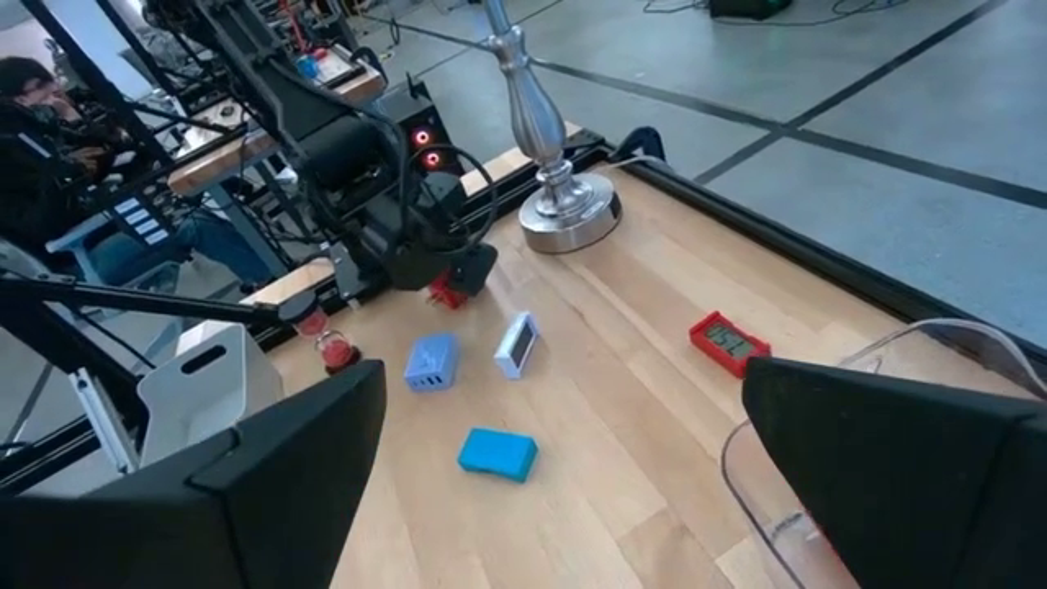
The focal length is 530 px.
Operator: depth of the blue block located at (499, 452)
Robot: 44.8 centimetres
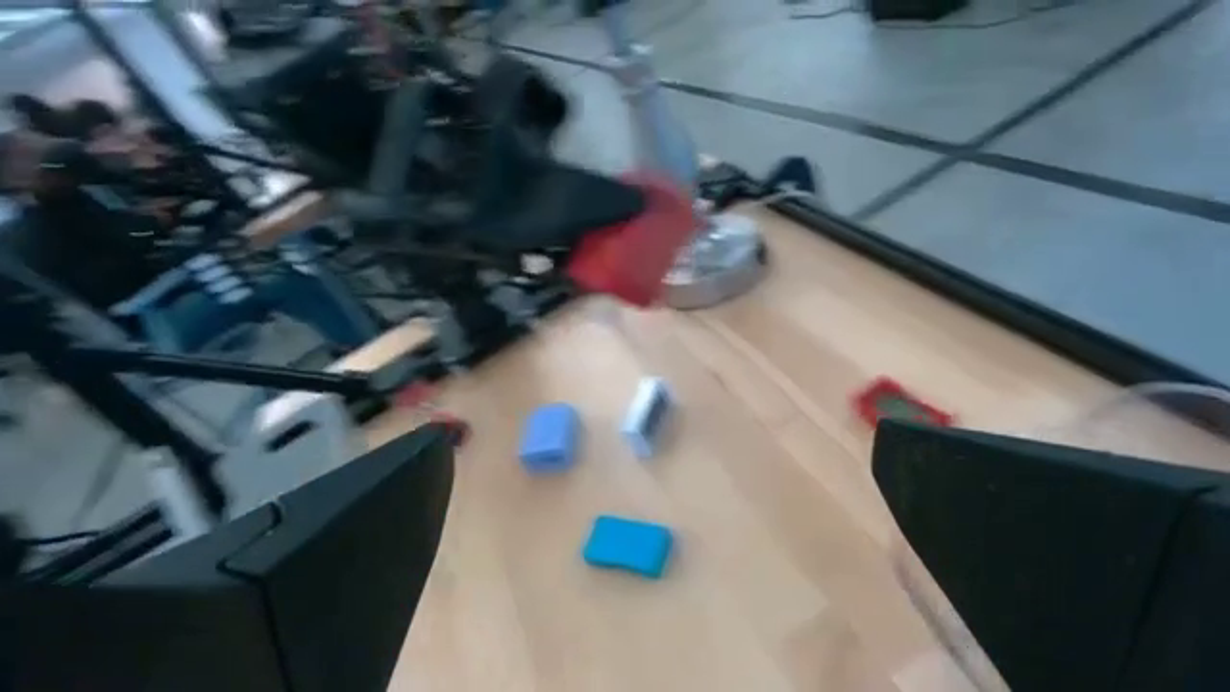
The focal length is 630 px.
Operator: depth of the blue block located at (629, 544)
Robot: 44.8 centimetres
